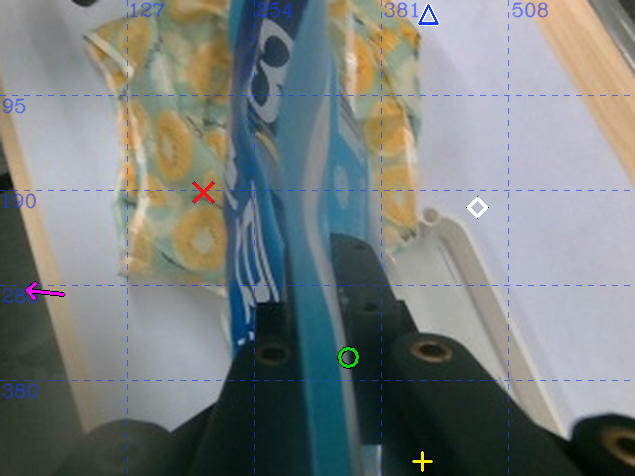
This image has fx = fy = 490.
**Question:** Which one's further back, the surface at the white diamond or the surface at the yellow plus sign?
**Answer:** the surface at the white diamond

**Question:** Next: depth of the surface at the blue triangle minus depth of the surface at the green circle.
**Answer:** 39.8 cm

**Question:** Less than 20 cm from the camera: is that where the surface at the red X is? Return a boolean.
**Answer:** false

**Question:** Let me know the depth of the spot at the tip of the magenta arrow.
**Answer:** 52.6 cm

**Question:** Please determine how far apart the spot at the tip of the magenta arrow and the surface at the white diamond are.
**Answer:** 48.6 cm

